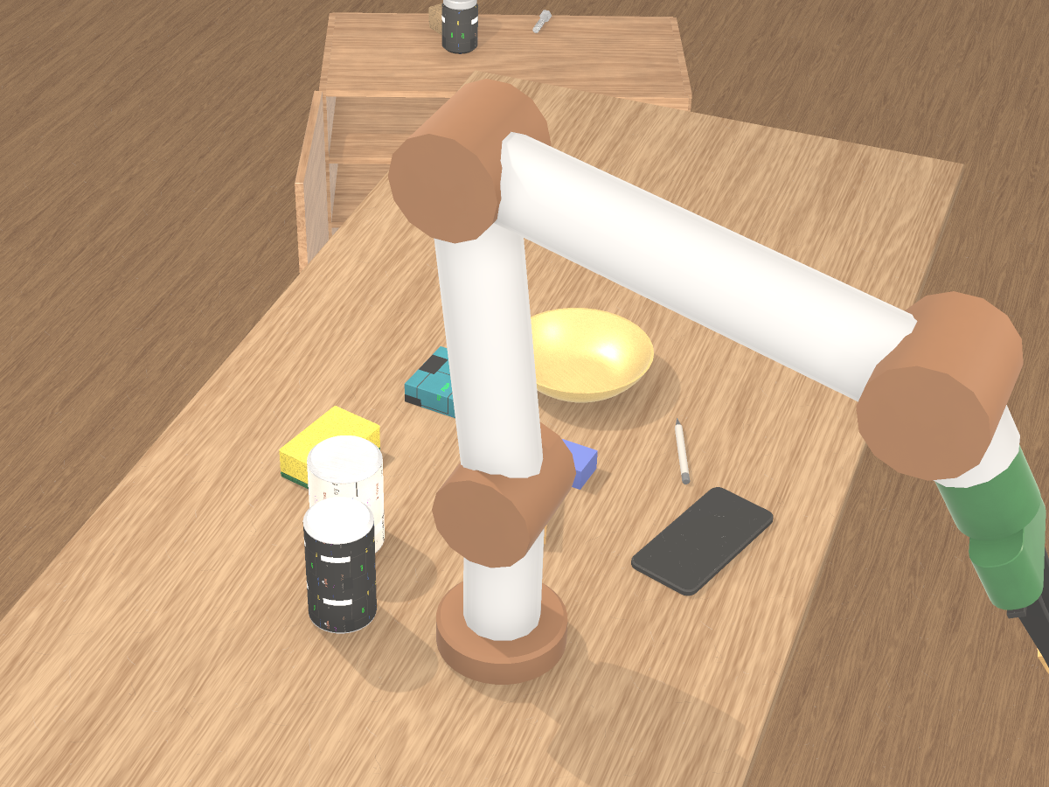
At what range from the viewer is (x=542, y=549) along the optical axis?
1.715 metres

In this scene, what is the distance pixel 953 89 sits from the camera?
4.735 metres

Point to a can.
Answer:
[340, 564]

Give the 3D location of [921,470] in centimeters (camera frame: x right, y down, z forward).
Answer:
(28.0, 5.4, 131.9)

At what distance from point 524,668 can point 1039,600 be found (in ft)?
1.655

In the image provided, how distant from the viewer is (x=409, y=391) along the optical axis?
207.9cm

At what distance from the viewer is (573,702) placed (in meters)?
1.727

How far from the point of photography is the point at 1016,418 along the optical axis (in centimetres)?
362.9

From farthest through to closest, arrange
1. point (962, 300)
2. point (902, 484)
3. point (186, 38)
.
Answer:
point (186, 38), point (902, 484), point (962, 300)

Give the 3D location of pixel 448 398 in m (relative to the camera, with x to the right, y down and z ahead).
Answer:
(-0.083, 0.005, 2.056)

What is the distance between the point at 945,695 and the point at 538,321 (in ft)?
4.038

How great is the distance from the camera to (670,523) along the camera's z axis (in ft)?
6.349

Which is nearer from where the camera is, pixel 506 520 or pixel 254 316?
pixel 506 520

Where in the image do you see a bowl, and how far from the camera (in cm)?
(587, 354), 216.5 cm

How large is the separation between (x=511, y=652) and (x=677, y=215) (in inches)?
20.14

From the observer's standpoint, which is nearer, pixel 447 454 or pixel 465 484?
pixel 465 484

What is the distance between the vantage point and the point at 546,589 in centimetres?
179.8

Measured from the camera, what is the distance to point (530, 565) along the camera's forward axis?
169.6cm

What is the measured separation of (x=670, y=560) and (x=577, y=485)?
0.151 meters
